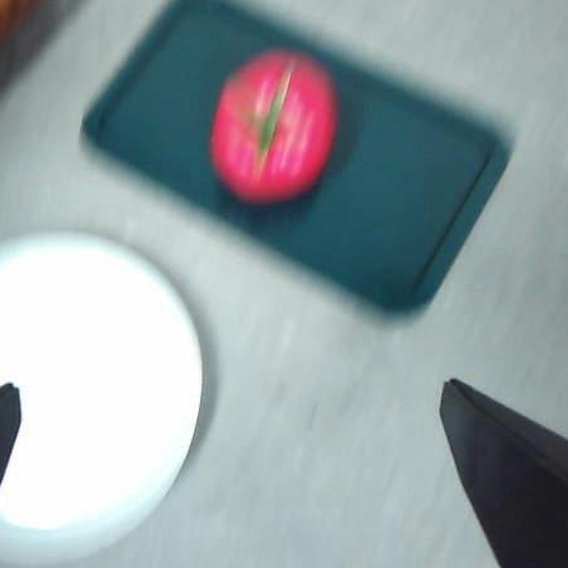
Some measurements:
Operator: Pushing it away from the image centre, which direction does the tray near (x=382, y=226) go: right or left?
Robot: Right
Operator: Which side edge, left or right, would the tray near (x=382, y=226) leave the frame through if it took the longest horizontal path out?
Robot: Left
